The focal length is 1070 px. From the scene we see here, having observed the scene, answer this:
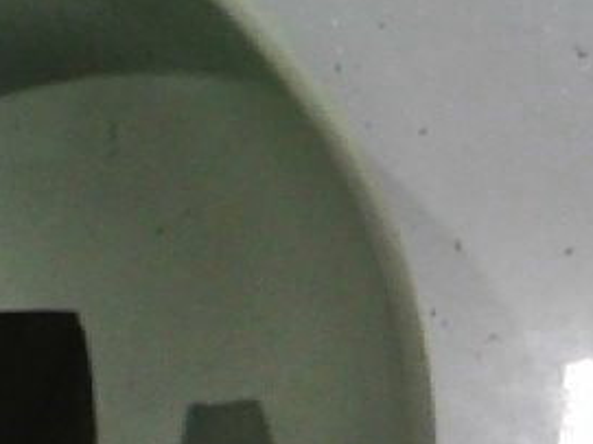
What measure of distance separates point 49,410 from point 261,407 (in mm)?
82

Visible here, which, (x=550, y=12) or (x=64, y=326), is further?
(x=550, y=12)

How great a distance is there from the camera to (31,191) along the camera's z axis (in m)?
0.180

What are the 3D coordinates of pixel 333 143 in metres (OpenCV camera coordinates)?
(0.005, -0.011, 0.150)

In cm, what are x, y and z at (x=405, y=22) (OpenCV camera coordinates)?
(1.7, -3.2, 16.9)

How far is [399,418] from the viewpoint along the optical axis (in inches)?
5.53

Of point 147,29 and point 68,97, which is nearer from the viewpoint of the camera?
point 147,29

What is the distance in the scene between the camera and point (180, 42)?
0.504ft

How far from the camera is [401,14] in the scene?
0.553ft

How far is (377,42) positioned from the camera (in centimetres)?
17.0

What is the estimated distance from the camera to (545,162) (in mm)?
169

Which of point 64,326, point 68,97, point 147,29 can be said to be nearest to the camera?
point 64,326

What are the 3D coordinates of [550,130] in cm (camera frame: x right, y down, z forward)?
(4.0, -1.4, 16.9)

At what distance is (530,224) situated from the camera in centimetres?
17.1

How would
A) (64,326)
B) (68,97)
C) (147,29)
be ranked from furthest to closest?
1. (68,97)
2. (147,29)
3. (64,326)

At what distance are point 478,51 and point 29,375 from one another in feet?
0.304

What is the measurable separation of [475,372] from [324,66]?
5.5cm

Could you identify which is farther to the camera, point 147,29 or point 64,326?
point 147,29

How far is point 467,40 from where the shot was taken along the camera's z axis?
0.551 feet

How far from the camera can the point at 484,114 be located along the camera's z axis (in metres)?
0.169

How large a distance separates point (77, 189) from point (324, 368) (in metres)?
0.050

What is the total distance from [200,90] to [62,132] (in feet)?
0.086
